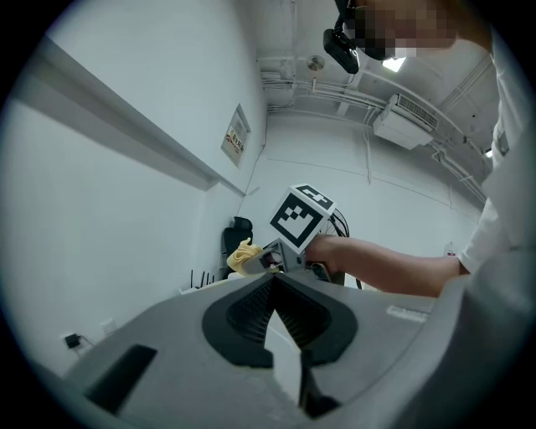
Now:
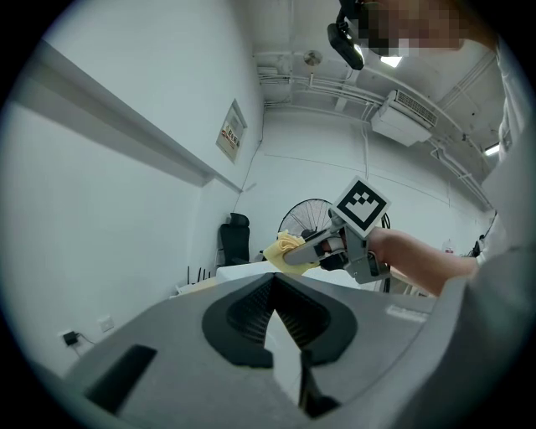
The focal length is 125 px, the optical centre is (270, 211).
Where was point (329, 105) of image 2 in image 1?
[331, 110]
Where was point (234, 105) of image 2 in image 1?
[238, 110]
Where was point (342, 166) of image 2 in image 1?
[345, 170]
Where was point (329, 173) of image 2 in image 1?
[332, 177]
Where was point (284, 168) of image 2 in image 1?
[287, 173]
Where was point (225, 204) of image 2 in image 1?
[229, 207]
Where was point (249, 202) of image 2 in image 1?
[253, 206]
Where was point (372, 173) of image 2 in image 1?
[374, 176]
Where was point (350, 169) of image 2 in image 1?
[353, 173]
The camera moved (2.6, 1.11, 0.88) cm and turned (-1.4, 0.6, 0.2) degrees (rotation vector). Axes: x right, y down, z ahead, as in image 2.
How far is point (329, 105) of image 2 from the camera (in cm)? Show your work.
In image 1: (331, 110)
Lens distortion: too large to triangulate
Estimated depth ≈ 166.0 cm
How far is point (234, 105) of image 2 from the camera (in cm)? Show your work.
In image 1: (238, 110)
Lens distortion: too large to triangulate
Estimated depth ≈ 102.7 cm
